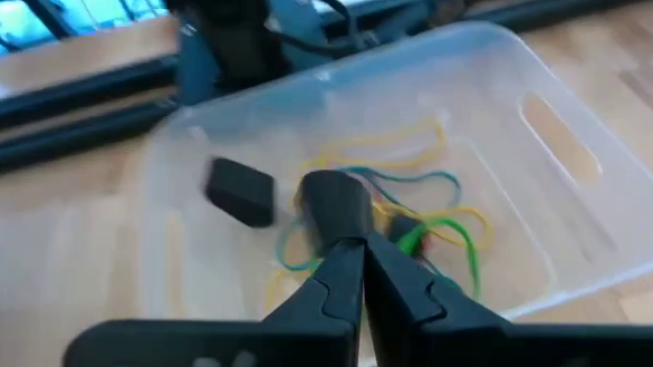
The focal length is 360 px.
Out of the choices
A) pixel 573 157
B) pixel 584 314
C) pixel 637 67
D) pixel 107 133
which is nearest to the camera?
pixel 584 314

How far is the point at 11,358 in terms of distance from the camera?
0.715 feet

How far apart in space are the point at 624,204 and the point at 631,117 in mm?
67

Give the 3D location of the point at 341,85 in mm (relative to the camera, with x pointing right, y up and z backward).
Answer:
(11, 77, -283)

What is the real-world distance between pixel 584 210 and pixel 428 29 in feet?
0.522

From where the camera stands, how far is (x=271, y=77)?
0.900 feet

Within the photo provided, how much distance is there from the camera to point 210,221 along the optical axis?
24.4cm

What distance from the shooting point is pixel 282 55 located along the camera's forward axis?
0.890ft

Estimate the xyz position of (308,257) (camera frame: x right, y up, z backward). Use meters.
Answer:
(-0.011, -0.044, -0.215)

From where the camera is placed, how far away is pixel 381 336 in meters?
0.082

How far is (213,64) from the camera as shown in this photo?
0.958ft

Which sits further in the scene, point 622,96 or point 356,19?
point 356,19

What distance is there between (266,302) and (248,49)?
17.0 cm

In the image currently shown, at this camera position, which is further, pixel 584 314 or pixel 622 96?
pixel 622 96

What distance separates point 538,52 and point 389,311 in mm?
275

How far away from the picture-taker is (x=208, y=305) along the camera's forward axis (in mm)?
213

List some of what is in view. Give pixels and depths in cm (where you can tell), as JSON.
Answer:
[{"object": "bin", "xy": [575, 150], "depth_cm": 22.1}, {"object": "dark band", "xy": [239, 192]}]

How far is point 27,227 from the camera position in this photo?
272 millimetres
